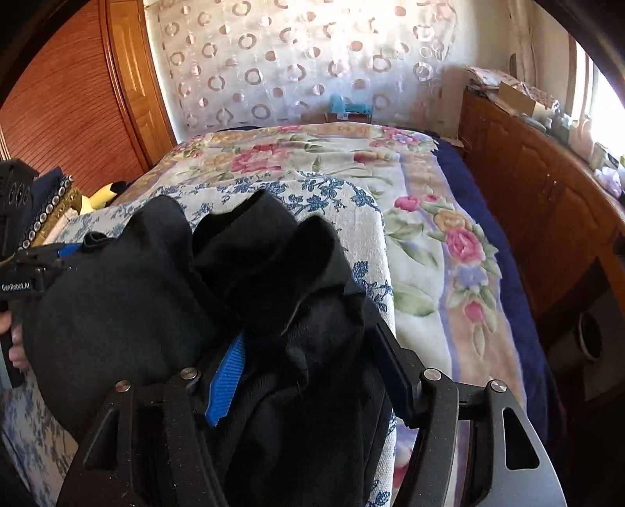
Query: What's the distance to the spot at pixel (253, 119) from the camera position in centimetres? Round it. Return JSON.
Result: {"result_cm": 172}
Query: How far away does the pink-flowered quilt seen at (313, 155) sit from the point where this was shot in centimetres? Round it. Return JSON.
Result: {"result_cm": 89}
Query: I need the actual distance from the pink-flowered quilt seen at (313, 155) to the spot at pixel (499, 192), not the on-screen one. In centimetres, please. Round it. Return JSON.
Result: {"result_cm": 107}
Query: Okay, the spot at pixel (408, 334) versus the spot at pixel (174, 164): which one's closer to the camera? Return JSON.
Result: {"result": "spot at pixel (408, 334)"}
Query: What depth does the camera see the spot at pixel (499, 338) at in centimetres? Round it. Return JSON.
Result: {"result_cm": 38}
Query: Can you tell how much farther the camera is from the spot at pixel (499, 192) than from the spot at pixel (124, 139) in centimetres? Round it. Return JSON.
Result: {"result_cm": 16}
